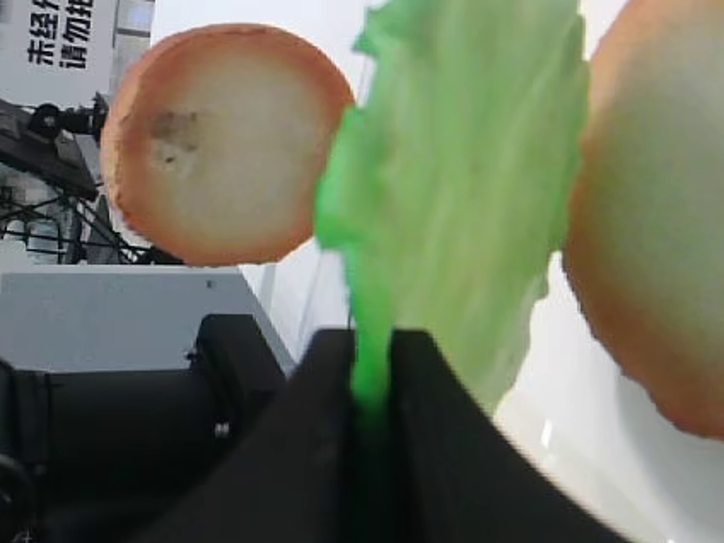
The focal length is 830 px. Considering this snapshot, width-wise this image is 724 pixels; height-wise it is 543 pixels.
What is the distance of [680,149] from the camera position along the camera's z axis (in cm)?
16.9

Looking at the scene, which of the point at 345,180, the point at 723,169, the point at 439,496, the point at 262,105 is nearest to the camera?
the point at 439,496

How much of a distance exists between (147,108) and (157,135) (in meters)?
0.010

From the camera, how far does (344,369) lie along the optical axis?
10.4cm

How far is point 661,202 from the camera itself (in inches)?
6.80

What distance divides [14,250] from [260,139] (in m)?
0.664

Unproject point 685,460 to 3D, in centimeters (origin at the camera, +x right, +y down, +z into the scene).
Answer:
(7.4, 4.3, 19.4)

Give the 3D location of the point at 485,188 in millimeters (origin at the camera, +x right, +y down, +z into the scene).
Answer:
(20, -13, 134)

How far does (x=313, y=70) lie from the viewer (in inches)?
11.69

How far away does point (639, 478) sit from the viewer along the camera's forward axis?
8.14 inches

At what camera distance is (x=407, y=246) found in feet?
0.370

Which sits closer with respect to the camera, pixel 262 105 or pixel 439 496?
pixel 439 496

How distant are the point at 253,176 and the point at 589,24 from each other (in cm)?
13.6

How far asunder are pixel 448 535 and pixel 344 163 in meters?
0.048

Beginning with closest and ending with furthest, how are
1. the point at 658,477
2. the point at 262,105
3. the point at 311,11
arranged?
the point at 658,477 → the point at 262,105 → the point at 311,11

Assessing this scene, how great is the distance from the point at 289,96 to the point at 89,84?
2.310 metres

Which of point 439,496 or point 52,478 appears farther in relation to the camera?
point 52,478

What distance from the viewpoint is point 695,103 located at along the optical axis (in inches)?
6.51

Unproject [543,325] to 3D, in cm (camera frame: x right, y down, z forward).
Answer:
(5.2, 1.5, 23.7)

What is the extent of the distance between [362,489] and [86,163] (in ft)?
3.640

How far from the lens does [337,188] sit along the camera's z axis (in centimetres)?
10.1

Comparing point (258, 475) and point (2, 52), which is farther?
point (2, 52)

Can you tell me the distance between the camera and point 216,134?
0.295 metres
